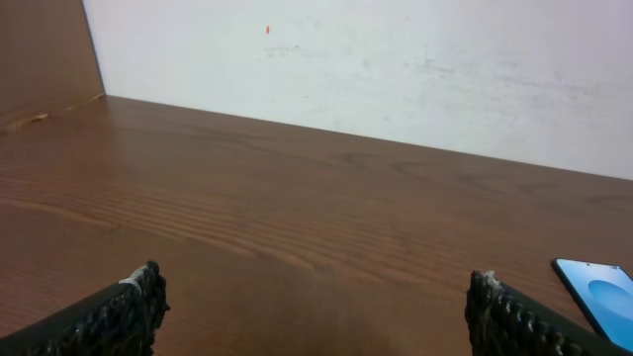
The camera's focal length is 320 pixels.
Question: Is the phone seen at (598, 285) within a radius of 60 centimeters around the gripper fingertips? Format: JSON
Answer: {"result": true}

